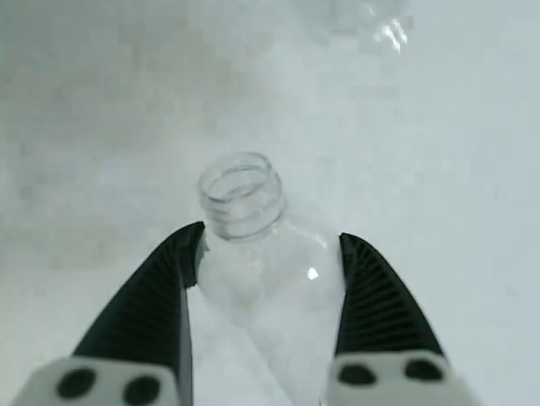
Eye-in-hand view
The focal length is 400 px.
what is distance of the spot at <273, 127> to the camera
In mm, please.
approx. 168 millimetres
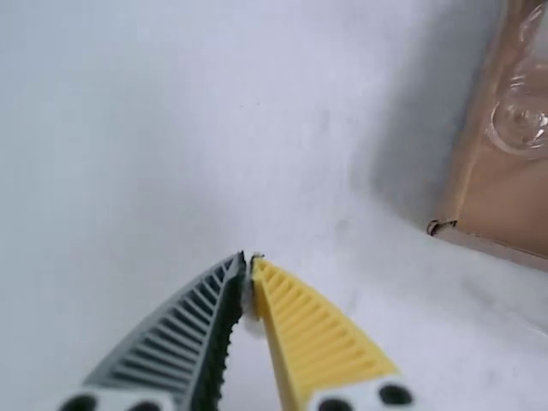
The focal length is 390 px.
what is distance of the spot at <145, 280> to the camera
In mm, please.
approx. 210 millimetres
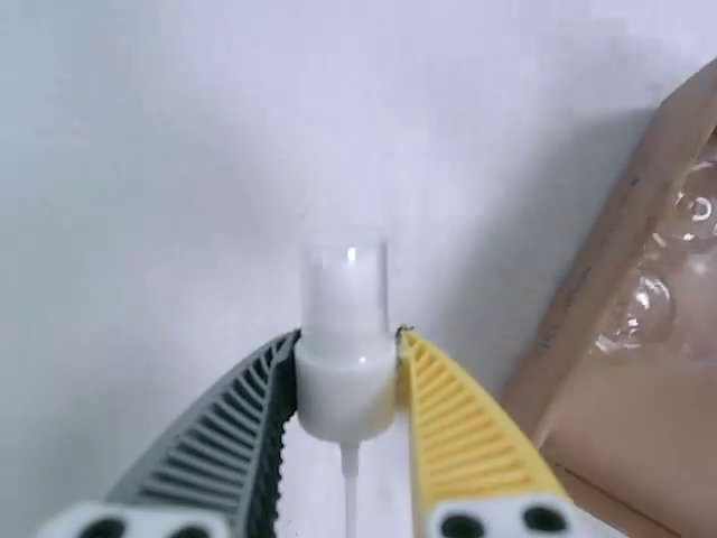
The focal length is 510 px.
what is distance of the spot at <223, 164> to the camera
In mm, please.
approx. 198 millimetres
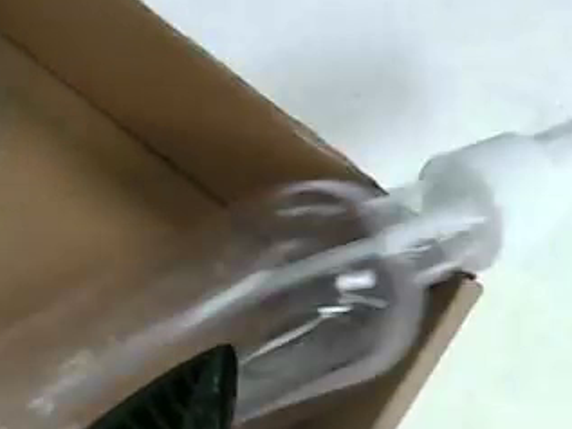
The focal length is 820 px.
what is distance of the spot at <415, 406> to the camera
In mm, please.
approx. 209 millimetres
